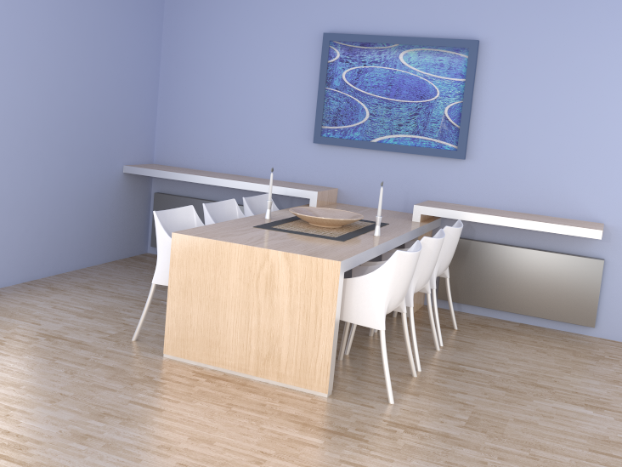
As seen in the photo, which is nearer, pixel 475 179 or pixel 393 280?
pixel 393 280

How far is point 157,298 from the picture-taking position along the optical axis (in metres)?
5.51

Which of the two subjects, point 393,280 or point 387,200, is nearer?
point 393,280

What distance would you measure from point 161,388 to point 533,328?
3.05m

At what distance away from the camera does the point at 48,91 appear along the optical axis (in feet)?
18.0

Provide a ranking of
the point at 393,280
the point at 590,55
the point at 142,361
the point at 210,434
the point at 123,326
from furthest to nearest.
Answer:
the point at 590,55 > the point at 123,326 > the point at 142,361 > the point at 393,280 > the point at 210,434

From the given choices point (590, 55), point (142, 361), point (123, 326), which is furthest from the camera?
point (590, 55)

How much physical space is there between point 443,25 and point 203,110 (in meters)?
2.23

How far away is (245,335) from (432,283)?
151cm

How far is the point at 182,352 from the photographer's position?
4240 millimetres

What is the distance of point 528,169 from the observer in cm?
568

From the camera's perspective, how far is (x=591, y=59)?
542 cm

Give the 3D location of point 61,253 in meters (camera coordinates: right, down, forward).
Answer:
(-1.97, 0.16, 5.92)

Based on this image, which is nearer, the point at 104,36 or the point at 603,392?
the point at 603,392

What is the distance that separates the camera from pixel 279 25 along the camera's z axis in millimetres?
6296

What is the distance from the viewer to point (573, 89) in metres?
5.49

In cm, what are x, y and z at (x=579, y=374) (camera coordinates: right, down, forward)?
(165, 87, 473)

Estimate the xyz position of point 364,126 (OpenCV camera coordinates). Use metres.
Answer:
(0.43, -0.86, 6.05)

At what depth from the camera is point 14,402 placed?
348cm

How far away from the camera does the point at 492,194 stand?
5.80 metres

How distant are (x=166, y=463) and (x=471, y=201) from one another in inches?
140

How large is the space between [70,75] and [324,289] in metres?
3.03

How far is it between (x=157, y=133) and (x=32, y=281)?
189 cm
